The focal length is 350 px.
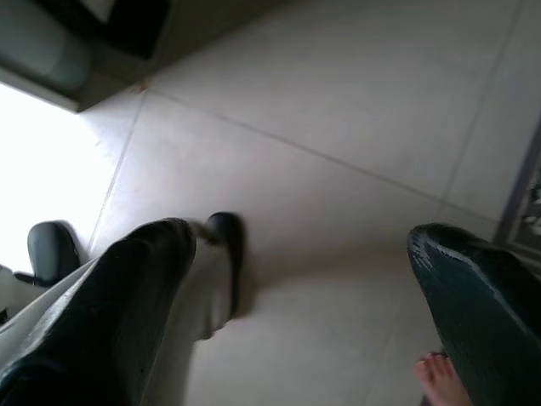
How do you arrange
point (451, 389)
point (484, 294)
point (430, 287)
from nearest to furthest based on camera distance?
point (484, 294), point (430, 287), point (451, 389)

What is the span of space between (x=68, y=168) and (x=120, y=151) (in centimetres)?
10.0

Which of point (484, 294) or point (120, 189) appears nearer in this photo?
point (484, 294)

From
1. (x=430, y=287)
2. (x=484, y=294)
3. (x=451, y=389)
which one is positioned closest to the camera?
(x=484, y=294)

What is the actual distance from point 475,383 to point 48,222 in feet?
2.337

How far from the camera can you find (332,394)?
2.164ft

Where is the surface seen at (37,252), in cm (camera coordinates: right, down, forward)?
(-41.9, 8.9, 61.7)

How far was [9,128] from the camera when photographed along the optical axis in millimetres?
616

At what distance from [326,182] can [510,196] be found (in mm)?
339

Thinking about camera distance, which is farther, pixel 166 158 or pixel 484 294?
pixel 166 158

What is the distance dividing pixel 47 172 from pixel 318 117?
0.504 metres

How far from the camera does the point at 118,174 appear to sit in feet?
2.065

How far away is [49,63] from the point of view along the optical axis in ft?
1.691

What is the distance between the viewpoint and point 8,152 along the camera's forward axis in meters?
0.620

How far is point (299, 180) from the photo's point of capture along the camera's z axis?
0.626m

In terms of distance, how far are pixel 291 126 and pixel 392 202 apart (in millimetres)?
231

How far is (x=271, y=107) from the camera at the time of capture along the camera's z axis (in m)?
0.619

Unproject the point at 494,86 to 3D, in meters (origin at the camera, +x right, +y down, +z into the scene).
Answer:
(0.412, -0.214, 0.627)

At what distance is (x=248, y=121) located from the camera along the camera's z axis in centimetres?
62.0

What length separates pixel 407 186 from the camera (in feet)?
2.066

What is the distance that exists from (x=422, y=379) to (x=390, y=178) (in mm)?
363

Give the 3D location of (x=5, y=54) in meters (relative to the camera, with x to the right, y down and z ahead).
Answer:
(-0.343, -0.193, 0.445)
